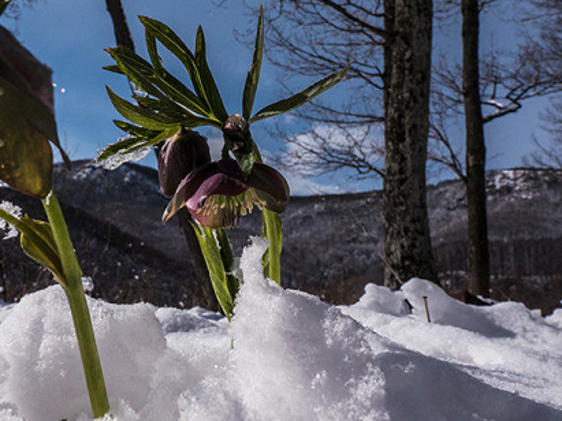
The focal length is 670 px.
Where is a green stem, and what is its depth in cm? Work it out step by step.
Pixel: (78, 304)
Endpoints: (51, 192), (103, 413)
Size in pixels = sqrt((103 - 51)**2 + (413 - 192)**2) = 227 px
Real size ~ 5.2 cm
Distance from the camera = focal length * real size / size in pixels = 670 * 5.2 / 227 = 15.3 cm
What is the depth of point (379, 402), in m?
0.13
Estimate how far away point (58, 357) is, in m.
0.19
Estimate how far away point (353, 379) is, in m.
0.13
